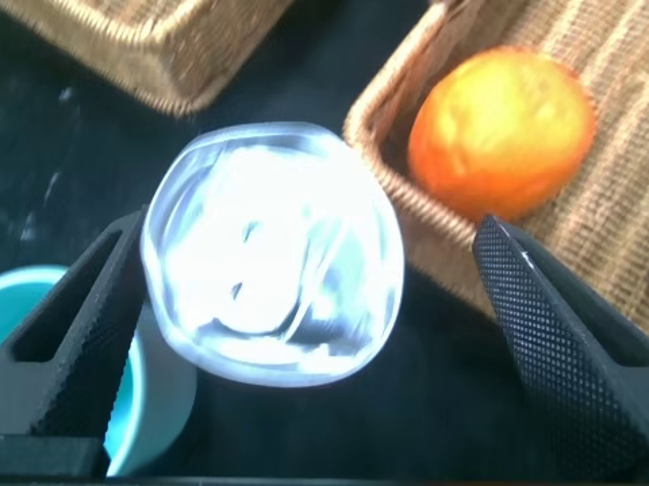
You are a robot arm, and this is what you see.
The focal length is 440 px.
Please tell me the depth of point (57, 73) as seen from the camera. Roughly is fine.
0.26 meters

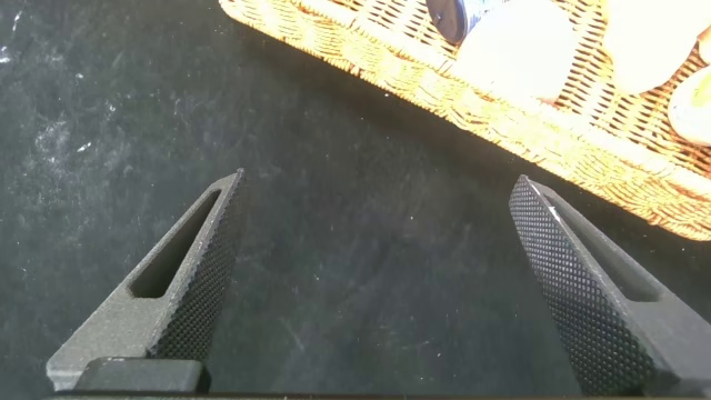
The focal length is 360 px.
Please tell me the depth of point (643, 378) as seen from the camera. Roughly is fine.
0.07 meters

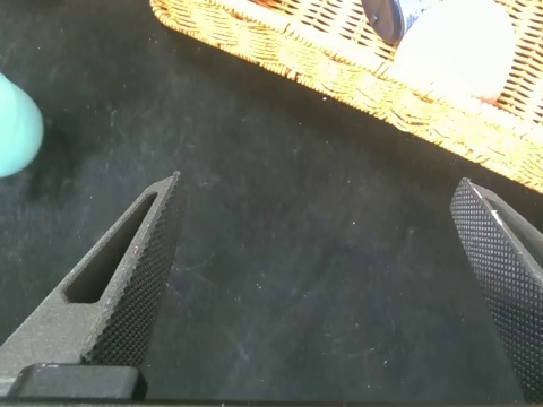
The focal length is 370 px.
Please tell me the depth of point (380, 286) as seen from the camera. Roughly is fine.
0.24 meters

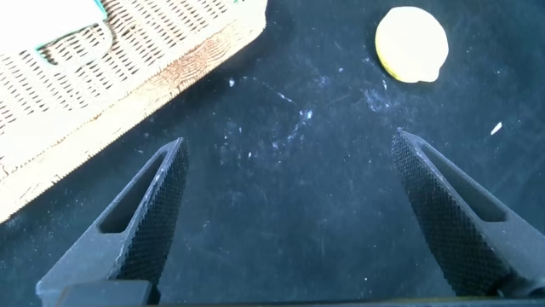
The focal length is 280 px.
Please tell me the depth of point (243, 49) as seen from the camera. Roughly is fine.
0.31 meters

